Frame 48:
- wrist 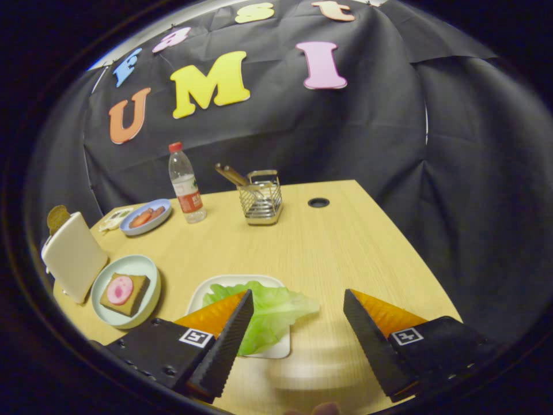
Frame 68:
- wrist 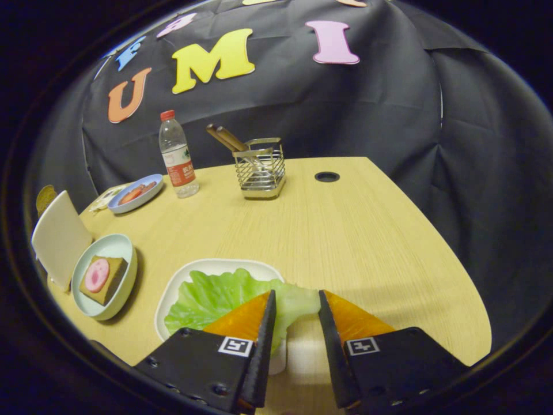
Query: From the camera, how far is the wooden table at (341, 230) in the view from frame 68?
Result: 25.5 cm
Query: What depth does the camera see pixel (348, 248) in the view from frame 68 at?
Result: 22.3 cm
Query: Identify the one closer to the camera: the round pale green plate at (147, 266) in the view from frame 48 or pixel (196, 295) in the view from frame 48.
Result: pixel (196, 295) in the view from frame 48
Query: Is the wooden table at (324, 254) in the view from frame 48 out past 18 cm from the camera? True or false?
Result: true
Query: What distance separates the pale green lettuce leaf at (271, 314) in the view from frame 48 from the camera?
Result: 17.7 cm
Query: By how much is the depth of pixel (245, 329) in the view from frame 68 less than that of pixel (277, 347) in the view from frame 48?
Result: 6.8 cm
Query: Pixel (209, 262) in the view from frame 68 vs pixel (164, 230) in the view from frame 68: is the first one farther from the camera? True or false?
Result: false
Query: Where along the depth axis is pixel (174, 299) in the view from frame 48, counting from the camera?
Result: 23.8 cm
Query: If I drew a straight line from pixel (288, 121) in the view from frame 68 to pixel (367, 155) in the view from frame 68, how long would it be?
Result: 34.3 cm
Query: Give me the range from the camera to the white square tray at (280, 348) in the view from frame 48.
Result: 14.9 cm
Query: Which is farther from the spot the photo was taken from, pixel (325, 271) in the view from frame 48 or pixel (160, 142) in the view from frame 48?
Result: pixel (160, 142) in the view from frame 48
